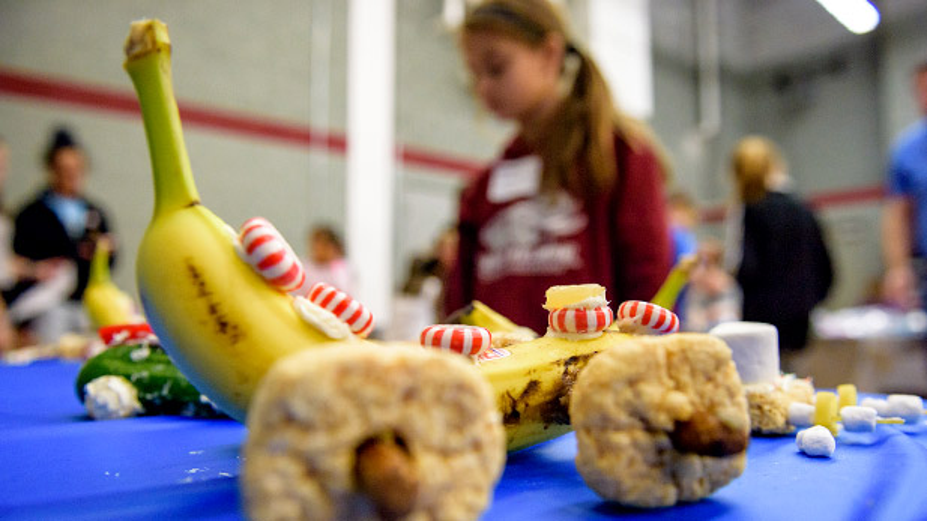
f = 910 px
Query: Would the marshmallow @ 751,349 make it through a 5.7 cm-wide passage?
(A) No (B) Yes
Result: B
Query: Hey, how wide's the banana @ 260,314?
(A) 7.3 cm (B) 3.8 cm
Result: B
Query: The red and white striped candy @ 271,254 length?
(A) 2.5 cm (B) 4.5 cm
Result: A
